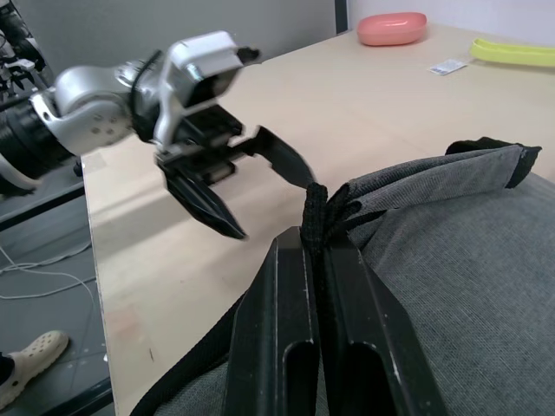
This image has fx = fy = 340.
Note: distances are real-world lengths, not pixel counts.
[request] Distance between the spot at pixel <275, 265> and the spot at pixel <362, 289> please
Reply in plain English.
[reply] The segment joining the spot at pixel <275, 265> and the spot at pixel <362, 289> has a length of 1.9 cm.
[request] Depth of the spot at pixel <159, 367> from the viewer? Reply in plain English.
[reply] By my estimate, the spot at pixel <159, 367> is 24.9 cm from the camera.
[request] How far into the scene is the spot at pixel <99, 94>, counting from the camera? Reply in plain English.
[reply] The depth of the spot at pixel <99, 94> is 27.9 cm.
[request] Order the spot at pixel <114, 128> and the spot at pixel <275, 265> by distance to the camera: which is closest? Reply in plain English.
[reply] The spot at pixel <114, 128> and the spot at pixel <275, 265> differ in depth, and the closer of them is the spot at pixel <275, 265>.
[request] distance from the spot at pixel <159, 367> to the spot at pixel <343, 266>? Reply in plain English.
[reply] The Euclidean distance from the spot at pixel <159, 367> to the spot at pixel <343, 266> measures 22.8 cm.
